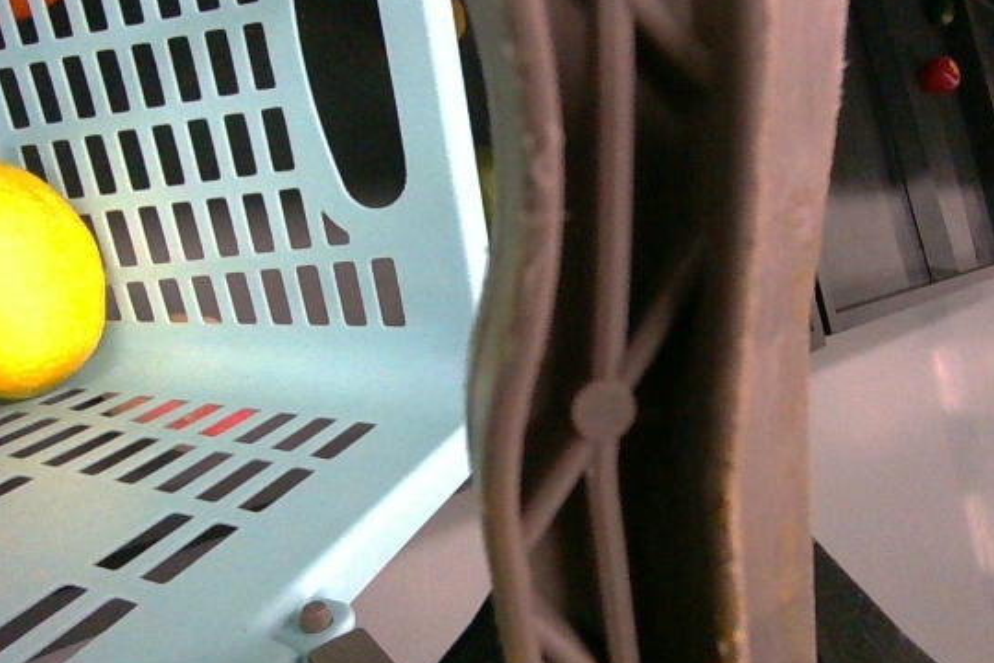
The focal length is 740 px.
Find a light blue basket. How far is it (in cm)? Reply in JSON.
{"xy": [218, 468], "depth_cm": 22.1}
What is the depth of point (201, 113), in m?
0.250
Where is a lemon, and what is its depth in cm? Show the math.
Pixel: (34, 286)
Endpoints: (51, 188), (51, 389)
Size in pixels = 389 - 188 = 201 px
Actual size ≈ 7.3 cm
Depth = focal length · actual size / size in pixels = 740 · 7.3 / 201 = 26.9 cm
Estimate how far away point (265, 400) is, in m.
0.253
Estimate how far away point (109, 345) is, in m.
0.285
